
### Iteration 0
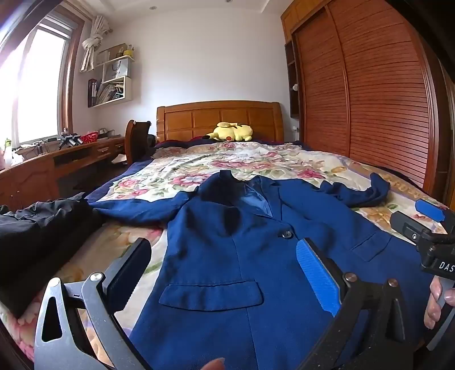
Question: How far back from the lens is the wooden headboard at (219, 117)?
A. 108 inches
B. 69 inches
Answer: B


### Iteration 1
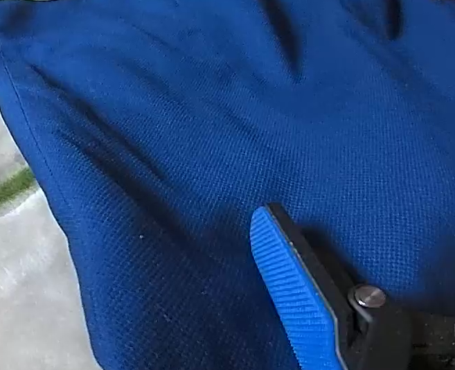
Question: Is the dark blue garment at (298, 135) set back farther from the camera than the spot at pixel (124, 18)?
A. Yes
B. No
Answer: B

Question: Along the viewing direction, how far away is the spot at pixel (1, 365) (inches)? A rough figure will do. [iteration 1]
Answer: 5 inches

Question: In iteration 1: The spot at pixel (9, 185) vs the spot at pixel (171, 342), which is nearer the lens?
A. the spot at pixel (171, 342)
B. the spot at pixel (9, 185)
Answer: A


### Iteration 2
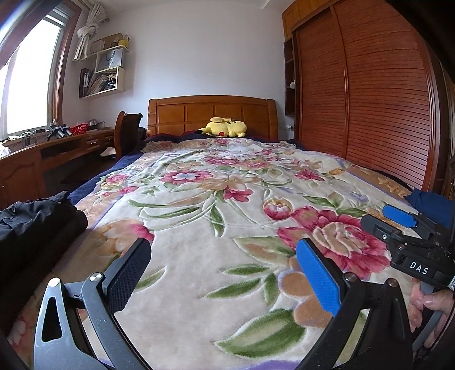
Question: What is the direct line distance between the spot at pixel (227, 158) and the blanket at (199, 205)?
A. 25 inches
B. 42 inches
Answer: A

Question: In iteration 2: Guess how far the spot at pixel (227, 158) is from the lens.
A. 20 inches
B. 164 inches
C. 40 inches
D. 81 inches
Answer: C

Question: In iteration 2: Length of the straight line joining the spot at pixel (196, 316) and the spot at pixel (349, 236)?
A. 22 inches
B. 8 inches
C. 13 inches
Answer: C

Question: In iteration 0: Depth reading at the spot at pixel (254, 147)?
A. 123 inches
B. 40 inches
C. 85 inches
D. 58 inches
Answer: D

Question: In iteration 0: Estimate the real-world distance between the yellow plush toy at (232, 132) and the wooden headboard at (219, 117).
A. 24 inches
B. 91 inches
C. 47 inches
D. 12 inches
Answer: D

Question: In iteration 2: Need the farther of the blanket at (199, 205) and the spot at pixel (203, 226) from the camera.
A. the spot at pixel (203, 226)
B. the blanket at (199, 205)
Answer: B

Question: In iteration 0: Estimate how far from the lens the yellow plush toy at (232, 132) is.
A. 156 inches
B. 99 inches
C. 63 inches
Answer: C

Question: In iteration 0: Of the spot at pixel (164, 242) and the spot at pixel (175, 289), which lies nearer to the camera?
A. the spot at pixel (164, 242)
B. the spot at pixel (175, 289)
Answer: B

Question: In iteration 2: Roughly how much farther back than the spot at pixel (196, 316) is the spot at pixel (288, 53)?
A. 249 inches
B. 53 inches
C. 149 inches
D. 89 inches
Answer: B

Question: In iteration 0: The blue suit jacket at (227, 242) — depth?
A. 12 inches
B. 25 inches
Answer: A

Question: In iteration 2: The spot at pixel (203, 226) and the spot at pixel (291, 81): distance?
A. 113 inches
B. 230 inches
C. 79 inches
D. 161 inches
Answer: C

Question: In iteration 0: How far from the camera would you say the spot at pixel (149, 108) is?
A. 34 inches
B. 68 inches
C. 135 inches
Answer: B

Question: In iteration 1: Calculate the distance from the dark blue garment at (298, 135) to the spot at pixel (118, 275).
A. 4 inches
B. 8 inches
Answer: A

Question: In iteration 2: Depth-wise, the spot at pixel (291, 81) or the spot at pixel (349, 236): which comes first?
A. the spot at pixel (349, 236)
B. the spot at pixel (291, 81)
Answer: A

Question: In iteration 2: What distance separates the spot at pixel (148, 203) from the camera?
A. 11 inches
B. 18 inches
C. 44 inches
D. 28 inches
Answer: B

